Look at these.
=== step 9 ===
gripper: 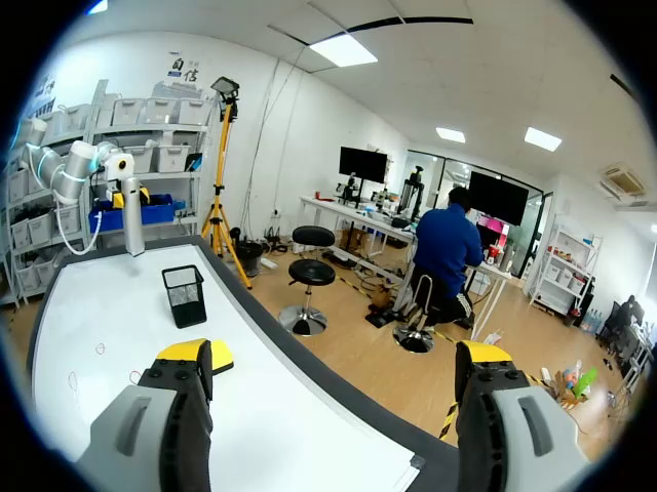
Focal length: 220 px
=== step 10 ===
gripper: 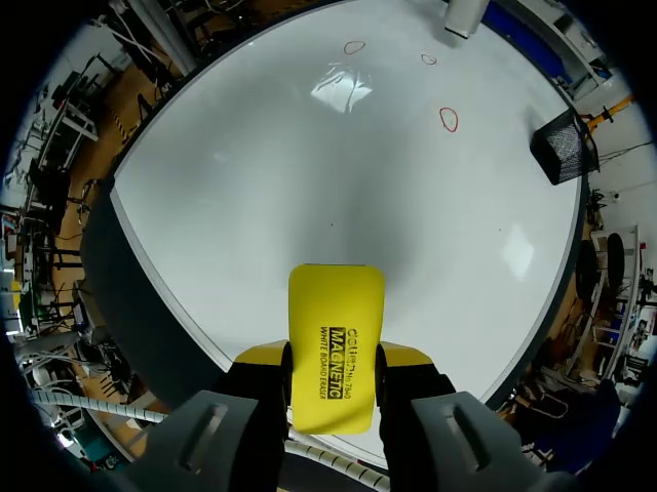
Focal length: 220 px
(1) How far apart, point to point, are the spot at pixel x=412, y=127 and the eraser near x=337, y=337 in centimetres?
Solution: 20
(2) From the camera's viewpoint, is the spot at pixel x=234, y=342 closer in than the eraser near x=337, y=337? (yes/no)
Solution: no
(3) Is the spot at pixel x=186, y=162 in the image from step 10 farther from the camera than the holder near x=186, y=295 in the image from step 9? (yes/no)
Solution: no
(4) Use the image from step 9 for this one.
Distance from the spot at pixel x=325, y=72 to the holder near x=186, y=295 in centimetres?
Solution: 337
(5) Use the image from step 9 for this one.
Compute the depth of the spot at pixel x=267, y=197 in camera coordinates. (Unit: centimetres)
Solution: 283
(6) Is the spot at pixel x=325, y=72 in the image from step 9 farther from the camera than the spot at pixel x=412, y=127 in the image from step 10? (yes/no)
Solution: yes
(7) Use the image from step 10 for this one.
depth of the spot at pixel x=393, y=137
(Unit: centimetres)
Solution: 18
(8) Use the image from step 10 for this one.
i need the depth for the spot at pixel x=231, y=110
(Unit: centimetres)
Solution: 19
